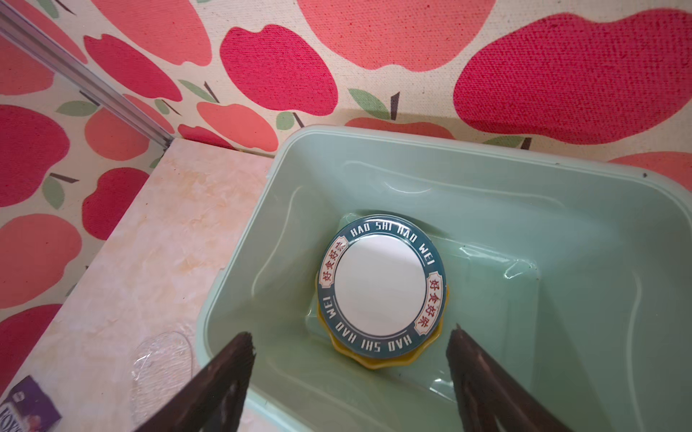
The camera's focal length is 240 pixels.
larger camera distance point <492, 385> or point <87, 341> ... Point <87, 341>.
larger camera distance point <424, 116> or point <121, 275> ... Point <121, 275>.
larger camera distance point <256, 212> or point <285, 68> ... Point <285, 68>.
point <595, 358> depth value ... 21.3 cm.
